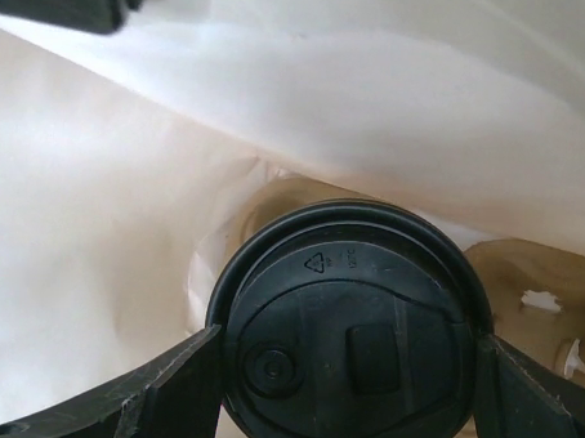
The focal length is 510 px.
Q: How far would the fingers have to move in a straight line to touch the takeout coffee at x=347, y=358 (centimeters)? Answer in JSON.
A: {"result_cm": 0.8}
